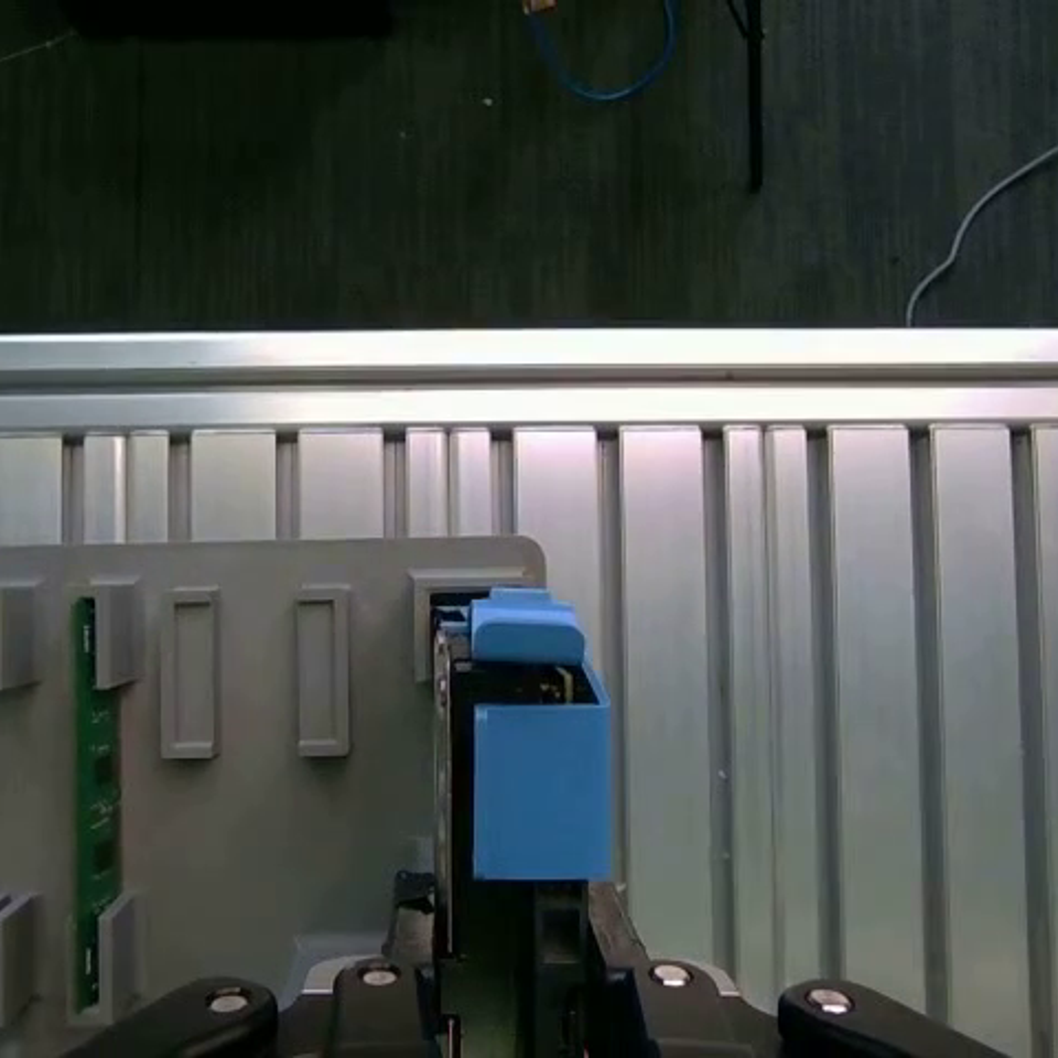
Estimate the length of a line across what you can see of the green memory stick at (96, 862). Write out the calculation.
Actual span ~ 13.2 cm
Edge pixels: (96, 607), (96, 1001)
Span in the image = 1001 - 607 = 394 px
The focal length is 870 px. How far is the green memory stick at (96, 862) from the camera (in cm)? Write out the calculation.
Depth = focal length * actual span / span in the image = 870 * 13.2 / 394 = 29.1 cm
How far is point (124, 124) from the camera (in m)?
1.160
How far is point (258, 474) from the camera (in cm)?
32.2
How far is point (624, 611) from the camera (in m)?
0.323
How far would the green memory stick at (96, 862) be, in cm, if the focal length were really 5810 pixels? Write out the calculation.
Depth = focal length * actual span / span in the image = 5810 * 13.2 / 394 = 194.6 cm
